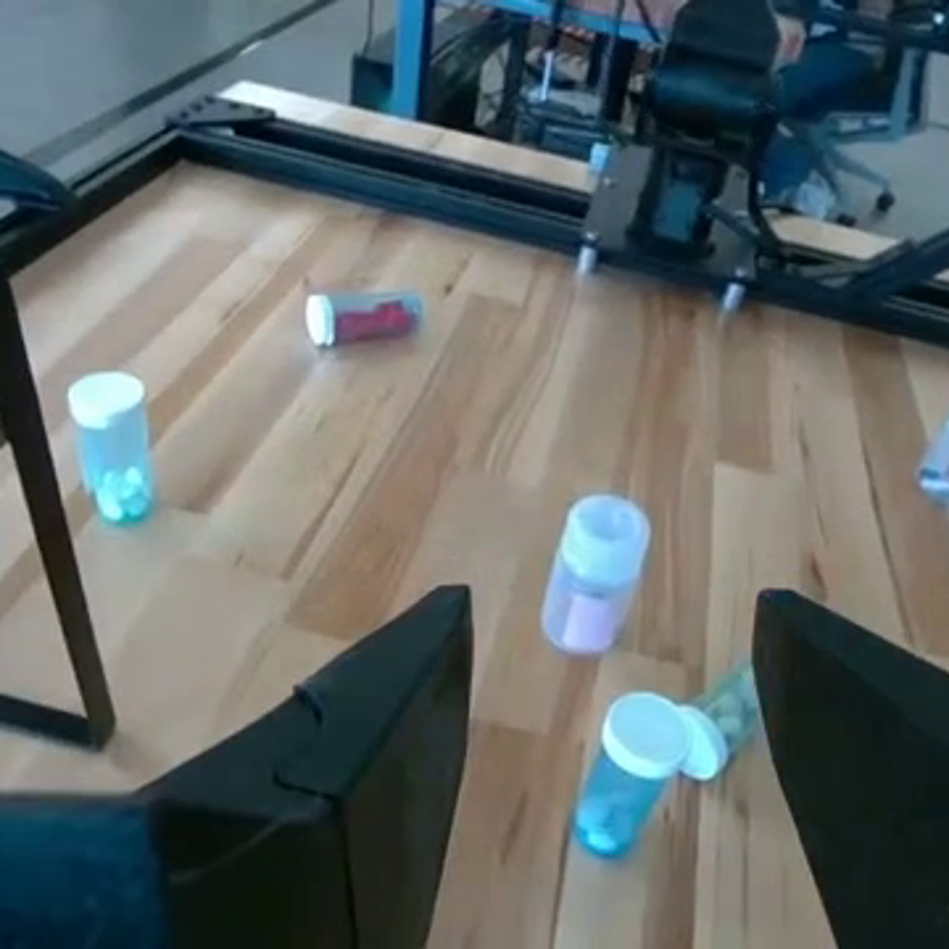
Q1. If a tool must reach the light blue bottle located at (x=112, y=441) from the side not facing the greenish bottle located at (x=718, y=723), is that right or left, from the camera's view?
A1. left

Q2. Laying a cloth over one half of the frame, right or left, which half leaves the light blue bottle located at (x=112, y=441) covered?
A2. left

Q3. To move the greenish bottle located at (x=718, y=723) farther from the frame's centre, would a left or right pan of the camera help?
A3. left

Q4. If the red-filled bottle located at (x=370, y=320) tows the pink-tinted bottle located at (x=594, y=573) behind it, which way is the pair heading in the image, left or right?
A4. left

